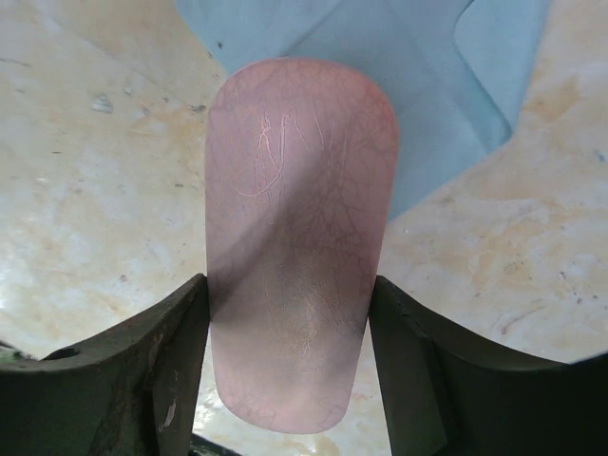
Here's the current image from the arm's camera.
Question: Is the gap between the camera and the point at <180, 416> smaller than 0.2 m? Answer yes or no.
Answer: Yes

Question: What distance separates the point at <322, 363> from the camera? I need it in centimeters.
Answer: Roughly 13.0 cm from the viewpoint.

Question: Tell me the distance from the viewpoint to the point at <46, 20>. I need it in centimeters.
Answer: 15.1 cm from the camera.

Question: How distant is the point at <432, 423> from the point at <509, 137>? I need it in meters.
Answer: Roughly 0.130 m.

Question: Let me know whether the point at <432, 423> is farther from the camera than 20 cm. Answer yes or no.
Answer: No

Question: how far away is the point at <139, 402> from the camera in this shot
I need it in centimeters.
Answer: It's about 7.7 cm away.

